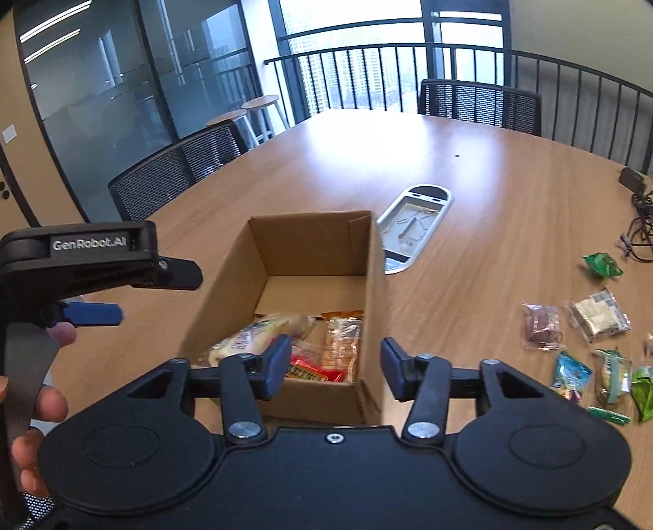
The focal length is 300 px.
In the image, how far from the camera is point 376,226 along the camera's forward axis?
322mm

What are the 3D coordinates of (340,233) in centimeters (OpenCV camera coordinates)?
(0.6, -4.2, 35.2)

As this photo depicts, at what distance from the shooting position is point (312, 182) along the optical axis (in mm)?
625

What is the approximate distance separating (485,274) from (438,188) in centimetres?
23.0

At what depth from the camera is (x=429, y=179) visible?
0.565m

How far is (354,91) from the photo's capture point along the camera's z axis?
1.810 m

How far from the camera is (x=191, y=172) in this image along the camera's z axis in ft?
2.770

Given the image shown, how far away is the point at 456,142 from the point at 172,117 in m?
1.865

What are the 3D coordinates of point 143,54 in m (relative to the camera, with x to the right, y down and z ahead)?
(-1.241, -1.387, 1.292)

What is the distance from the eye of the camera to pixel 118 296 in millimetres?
450

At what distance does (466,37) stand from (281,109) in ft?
4.871

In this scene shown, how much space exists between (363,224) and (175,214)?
51.0 centimetres

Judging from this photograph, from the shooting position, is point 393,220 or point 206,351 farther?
point 393,220

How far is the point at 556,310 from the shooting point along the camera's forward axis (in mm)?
277

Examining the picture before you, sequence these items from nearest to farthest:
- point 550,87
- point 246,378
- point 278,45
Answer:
point 246,378 → point 550,87 → point 278,45

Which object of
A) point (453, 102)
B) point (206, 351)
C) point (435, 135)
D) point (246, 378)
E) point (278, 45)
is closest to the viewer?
point (246, 378)

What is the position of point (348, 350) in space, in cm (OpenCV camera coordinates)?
(1.2, 7.6, 27.8)

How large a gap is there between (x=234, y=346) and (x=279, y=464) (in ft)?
0.714

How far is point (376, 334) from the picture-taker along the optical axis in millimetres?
259

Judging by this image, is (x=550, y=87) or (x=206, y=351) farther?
(x=550, y=87)

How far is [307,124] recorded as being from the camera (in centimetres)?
94.6

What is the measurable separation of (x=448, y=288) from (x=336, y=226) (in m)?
0.160

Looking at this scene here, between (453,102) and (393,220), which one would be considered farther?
(453,102)
